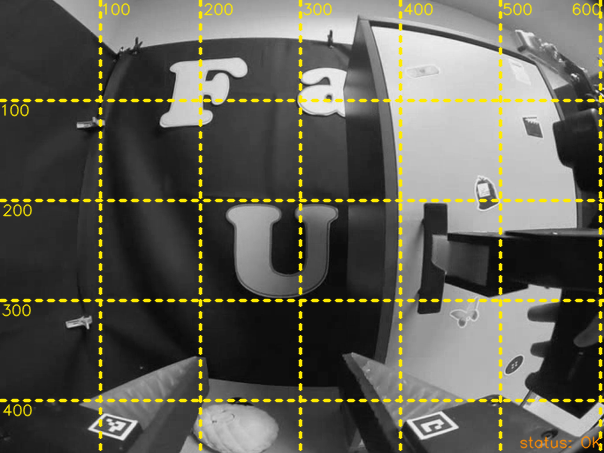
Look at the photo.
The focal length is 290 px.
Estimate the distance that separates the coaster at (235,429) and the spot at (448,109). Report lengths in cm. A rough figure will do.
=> About 73 cm apart.
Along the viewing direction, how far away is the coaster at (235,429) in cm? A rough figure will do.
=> 41 cm from the camera.
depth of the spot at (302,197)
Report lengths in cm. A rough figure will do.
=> That's 80 cm.
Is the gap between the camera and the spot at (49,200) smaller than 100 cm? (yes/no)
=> yes
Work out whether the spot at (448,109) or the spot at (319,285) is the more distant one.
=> The spot at (319,285) lies farther out.
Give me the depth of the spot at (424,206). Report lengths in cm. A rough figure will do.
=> Close to 31 cm.
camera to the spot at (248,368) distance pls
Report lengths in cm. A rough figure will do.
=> The camera is 77 cm from the spot at (248,368).
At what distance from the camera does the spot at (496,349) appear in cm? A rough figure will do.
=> 33 cm, roughly.
